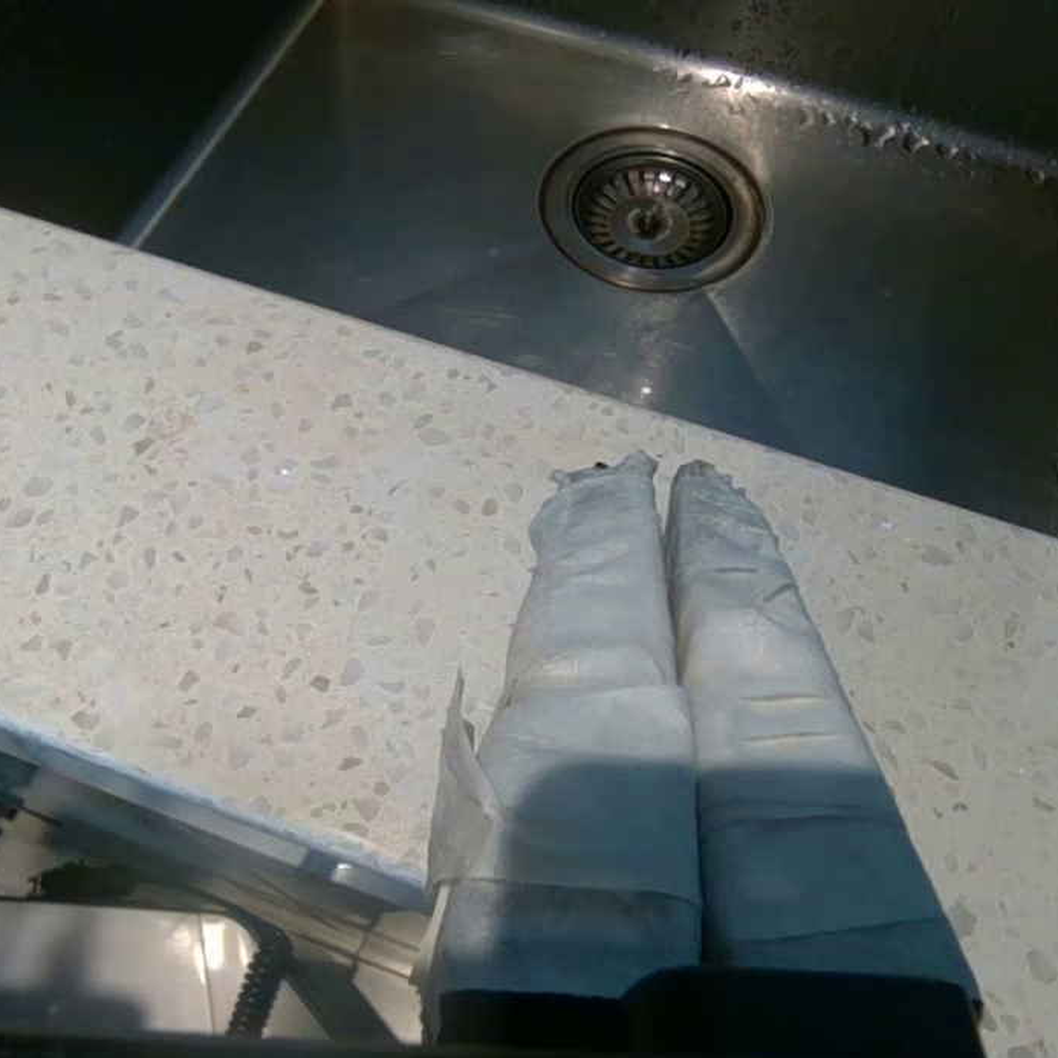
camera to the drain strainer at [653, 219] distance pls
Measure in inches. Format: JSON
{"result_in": 20.7}
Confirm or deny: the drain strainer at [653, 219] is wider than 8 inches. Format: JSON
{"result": false}
